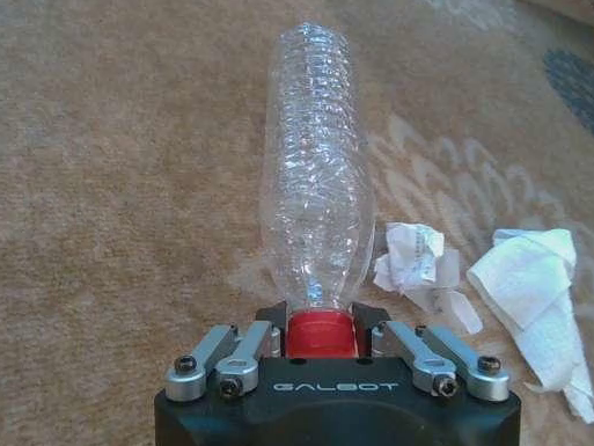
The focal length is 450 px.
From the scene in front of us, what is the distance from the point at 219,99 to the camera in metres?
0.34

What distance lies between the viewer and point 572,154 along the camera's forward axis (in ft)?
1.87

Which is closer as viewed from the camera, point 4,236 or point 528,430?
point 4,236

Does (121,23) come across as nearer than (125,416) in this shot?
No

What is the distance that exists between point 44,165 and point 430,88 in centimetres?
40.1

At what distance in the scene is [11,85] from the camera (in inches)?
10.36

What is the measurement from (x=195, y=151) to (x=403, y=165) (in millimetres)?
186

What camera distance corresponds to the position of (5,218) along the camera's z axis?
21.8 centimetres

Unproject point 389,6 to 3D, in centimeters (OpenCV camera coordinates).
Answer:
(12.2, -28.6, 58.9)

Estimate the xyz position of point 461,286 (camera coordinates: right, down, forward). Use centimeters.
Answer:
(12.1, 4.7, 33.5)

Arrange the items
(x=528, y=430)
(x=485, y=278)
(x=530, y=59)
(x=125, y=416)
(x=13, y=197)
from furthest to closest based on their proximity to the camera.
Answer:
(x=530, y=59)
(x=485, y=278)
(x=528, y=430)
(x=13, y=197)
(x=125, y=416)

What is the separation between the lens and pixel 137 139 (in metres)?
0.28

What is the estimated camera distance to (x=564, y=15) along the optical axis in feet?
3.34

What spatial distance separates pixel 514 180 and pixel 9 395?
17.98 inches

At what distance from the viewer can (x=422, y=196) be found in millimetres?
377

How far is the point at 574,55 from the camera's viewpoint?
0.85 m

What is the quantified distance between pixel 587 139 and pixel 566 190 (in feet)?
0.59
